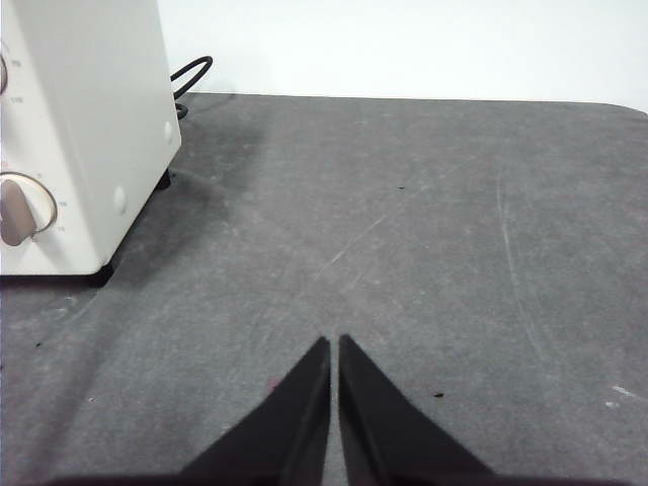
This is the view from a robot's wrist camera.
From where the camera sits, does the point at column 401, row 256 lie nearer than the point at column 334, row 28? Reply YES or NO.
YES.

